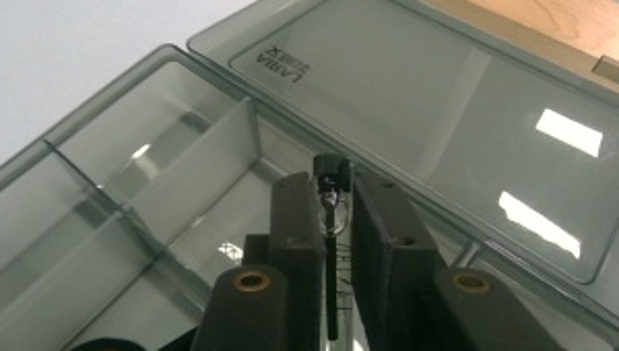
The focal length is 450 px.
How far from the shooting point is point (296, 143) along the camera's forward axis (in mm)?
211

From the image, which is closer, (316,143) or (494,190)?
(316,143)

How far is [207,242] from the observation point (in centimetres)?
18.3

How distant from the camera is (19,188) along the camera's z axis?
0.17 meters

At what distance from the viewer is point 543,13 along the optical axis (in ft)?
0.92

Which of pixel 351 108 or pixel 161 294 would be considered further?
pixel 351 108

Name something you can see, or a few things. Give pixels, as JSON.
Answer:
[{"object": "thin black screw", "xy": [329, 242]}]

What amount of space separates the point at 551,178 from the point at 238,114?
0.14m

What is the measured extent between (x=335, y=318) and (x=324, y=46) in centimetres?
18.1

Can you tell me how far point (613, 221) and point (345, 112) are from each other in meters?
0.12

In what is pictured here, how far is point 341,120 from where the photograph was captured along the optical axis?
0.21 m

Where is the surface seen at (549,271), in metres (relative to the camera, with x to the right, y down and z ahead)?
(0.092, 0.037, 0.174)

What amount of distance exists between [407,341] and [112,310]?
0.14 meters

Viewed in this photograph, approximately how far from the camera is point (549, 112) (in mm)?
219

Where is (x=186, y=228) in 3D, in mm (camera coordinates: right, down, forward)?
(-51, 22, 185)

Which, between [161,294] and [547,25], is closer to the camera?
[161,294]

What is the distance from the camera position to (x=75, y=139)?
177mm

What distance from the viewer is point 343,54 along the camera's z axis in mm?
239
